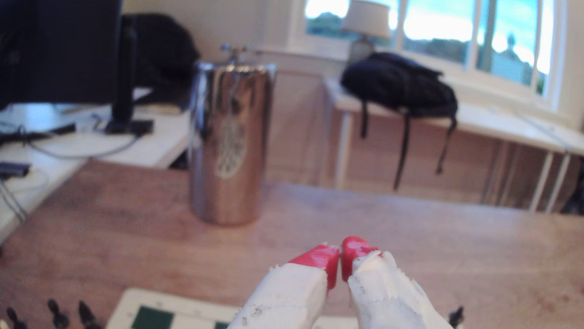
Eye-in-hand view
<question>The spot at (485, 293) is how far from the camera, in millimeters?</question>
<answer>383</answer>
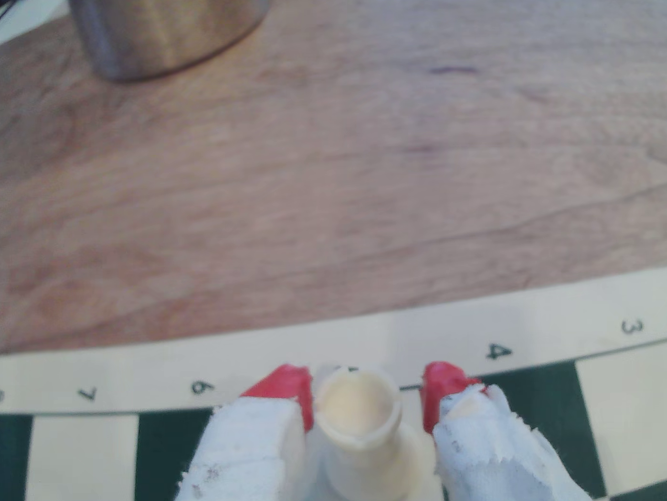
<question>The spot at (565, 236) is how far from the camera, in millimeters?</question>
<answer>158</answer>
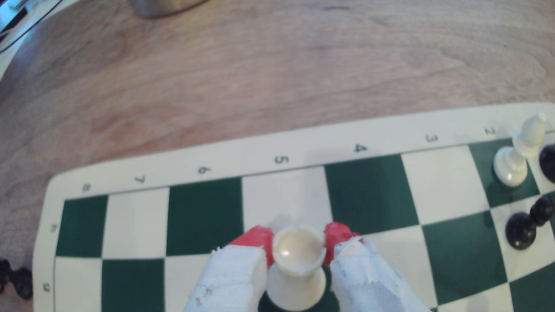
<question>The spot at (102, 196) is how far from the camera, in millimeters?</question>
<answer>166</answer>
